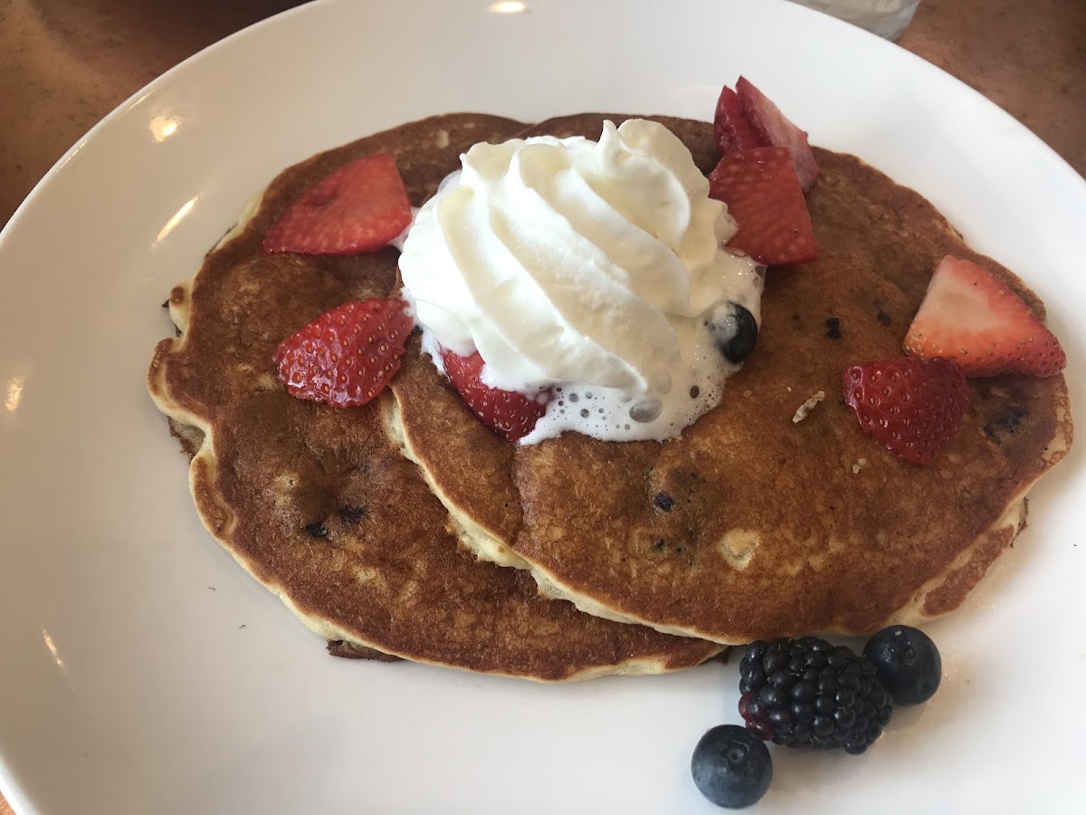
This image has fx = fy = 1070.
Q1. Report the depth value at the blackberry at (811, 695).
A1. ~18.0 centimeters.

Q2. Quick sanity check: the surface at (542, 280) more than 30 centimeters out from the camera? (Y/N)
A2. N.

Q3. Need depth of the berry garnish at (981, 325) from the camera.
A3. ~21.7 centimeters.

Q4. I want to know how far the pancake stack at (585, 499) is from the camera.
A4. ~19.6 centimeters.

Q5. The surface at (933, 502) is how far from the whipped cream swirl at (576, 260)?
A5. ~8.3 centimeters.

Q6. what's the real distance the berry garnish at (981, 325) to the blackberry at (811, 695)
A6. ~8.6 centimeters.

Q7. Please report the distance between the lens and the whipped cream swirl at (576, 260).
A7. ~19.4 centimeters.

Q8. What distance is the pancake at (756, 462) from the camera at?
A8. ~20.0 centimeters.

